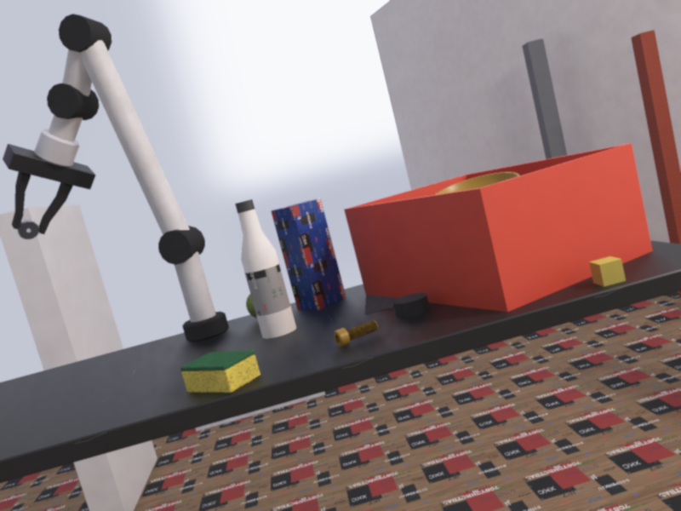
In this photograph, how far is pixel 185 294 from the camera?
1.166 m

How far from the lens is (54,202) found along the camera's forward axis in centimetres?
123.3

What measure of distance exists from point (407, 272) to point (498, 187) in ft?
0.846

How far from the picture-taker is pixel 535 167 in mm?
1113

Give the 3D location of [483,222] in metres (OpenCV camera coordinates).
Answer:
(0.191, -0.044, 0.825)

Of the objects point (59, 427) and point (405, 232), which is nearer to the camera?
point (59, 427)

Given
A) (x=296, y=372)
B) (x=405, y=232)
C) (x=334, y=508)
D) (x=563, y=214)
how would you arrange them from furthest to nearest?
1. (x=334, y=508)
2. (x=405, y=232)
3. (x=563, y=214)
4. (x=296, y=372)

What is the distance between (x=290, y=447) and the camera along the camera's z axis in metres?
2.680

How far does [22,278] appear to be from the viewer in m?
2.240

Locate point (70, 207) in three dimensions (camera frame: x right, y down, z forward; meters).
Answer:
(-1.161, -0.207, 2.661)

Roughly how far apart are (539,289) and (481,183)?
0.319m

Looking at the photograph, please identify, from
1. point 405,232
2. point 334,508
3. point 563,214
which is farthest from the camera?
point 334,508

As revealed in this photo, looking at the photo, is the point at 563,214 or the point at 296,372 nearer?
the point at 296,372

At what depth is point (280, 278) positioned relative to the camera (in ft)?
3.408

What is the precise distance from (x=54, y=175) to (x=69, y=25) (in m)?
0.277

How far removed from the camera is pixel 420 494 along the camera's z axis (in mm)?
2044

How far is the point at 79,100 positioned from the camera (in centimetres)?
114.1

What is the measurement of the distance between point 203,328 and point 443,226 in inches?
20.00

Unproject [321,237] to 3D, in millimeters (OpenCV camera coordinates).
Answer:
(-36, -35, 1180)

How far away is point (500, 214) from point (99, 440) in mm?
590

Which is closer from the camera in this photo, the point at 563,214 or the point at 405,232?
the point at 563,214

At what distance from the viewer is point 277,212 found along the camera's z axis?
1.175 m

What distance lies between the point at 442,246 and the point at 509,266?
0.121 meters
